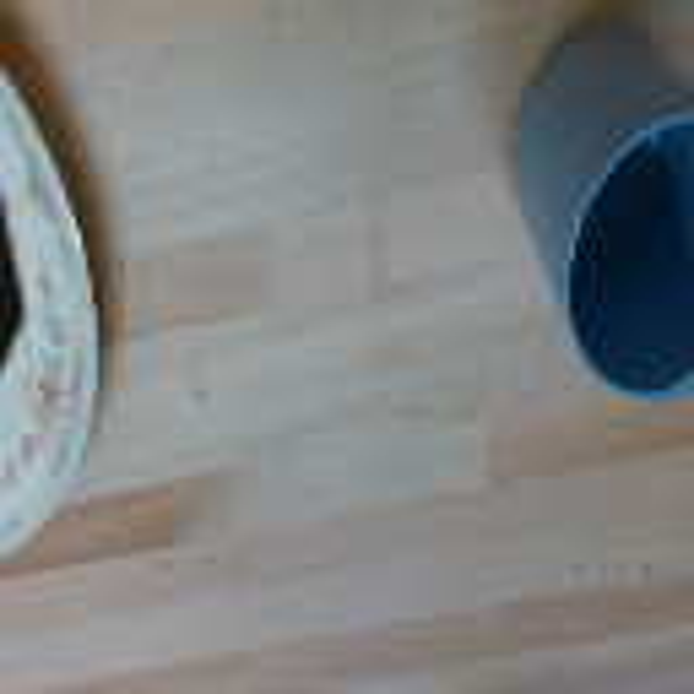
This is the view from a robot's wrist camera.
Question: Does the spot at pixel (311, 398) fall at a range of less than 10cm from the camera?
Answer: no

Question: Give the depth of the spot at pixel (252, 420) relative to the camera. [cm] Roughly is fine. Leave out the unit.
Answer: 33

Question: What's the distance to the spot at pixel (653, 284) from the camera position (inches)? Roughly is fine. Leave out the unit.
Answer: 10

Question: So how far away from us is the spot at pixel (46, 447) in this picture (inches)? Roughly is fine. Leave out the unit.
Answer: 13

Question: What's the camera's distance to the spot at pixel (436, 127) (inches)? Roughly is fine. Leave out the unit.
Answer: 11

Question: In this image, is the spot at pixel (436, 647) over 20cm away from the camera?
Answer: yes

